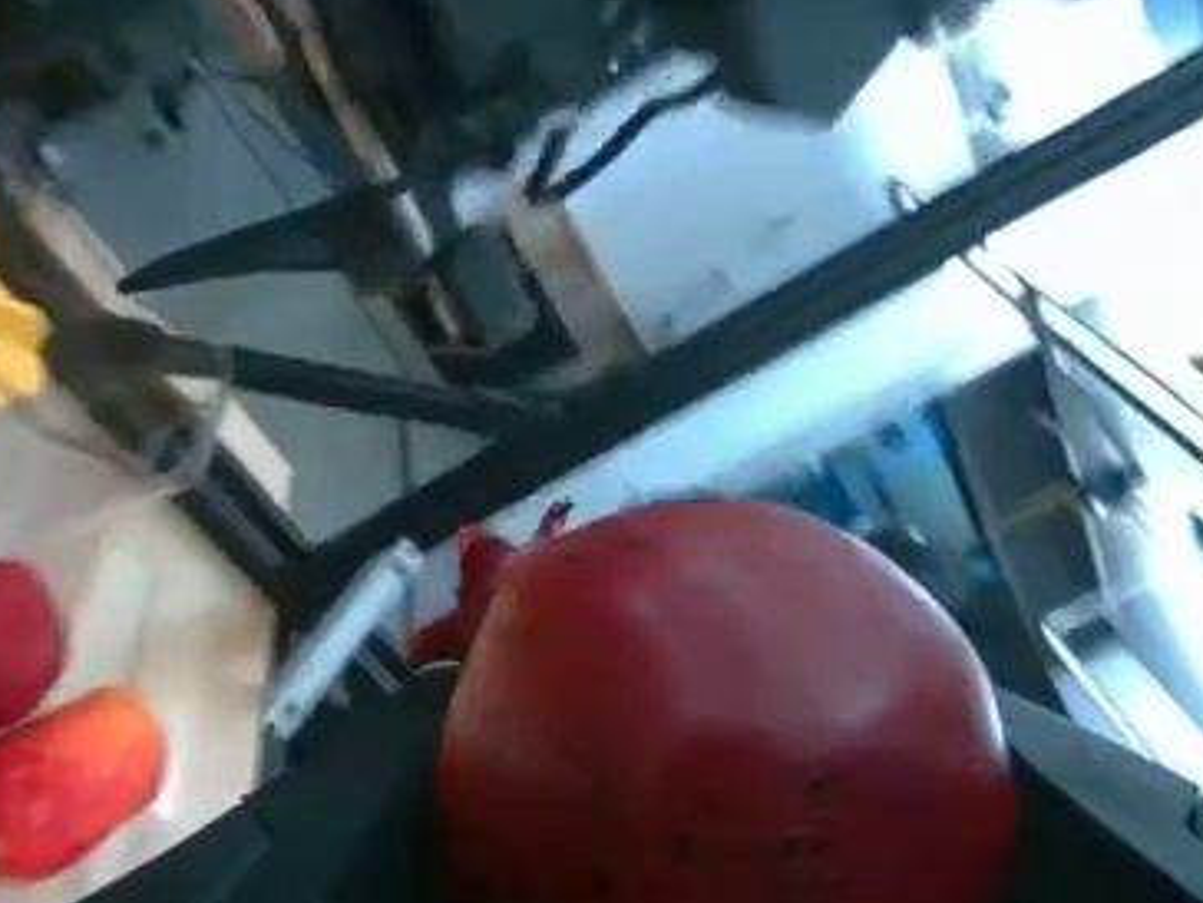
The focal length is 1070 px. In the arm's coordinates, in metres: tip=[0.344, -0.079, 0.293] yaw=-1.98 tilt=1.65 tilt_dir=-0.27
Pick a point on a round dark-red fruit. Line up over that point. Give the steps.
Round dark-red fruit: at (725, 762)
Spot straight below the gripper: left of the image
Gap right in the image ≈ -0.006 m, after correcting for the viewing angle (in raw pixels, the point is right of the landing spot)
Gap up in the image ≈ -0.027 m
Image right, in the arm's axes = (cos(yaw), sin(yaw)) = (cos(-1.98), sin(-1.98)) = (-0.398, -0.917)
Image up, in the arm's axes = (-sin(yaw), cos(yaw)) = (0.917, -0.398)
Move = gap right × image right + gap up × image up = -0.006 × (-0.398, -0.917) + (-0.027) × (0.917, -0.398) = (-0.022, 0.016) m
Goal = tip + move = (0.344, -0.079) + (-0.022, 0.016) = (0.322, -0.063) m
Length of the move = √((-0.022)² + 0.016²) = 0.027 m
Lined up to begin with (within 0.02 m)? 0.027 ≥ 0.02, so no
